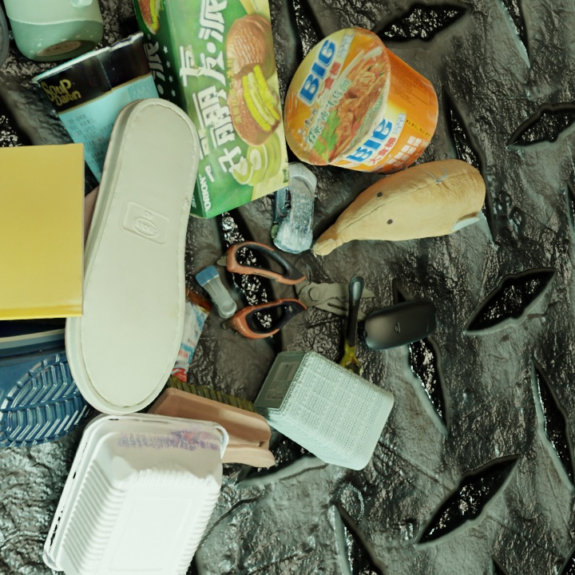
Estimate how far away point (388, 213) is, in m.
0.790
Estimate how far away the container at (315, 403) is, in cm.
78.1
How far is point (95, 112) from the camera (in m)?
0.627
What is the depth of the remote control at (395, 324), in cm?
89.9
